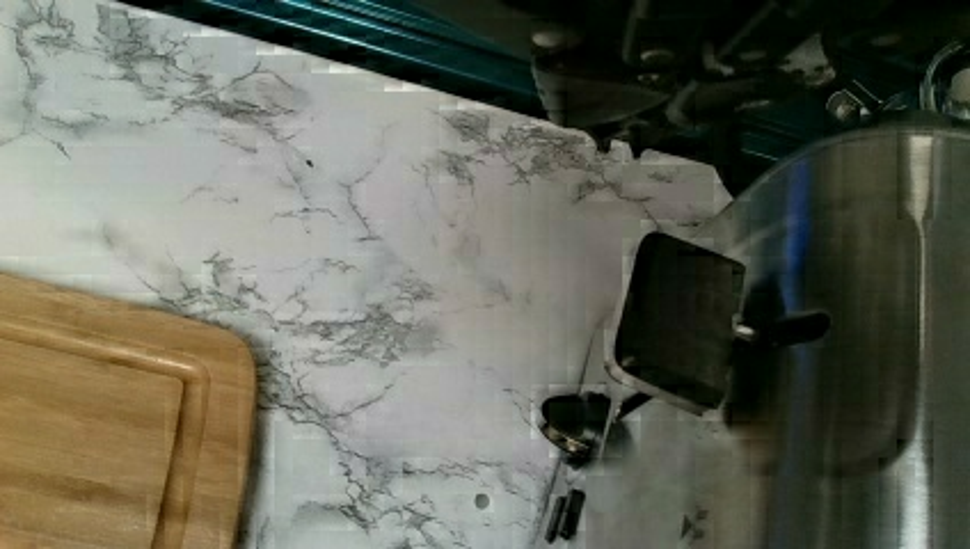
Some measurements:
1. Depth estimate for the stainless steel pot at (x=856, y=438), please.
5.4 in
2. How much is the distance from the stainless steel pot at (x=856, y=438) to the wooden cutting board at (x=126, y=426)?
9.1 in
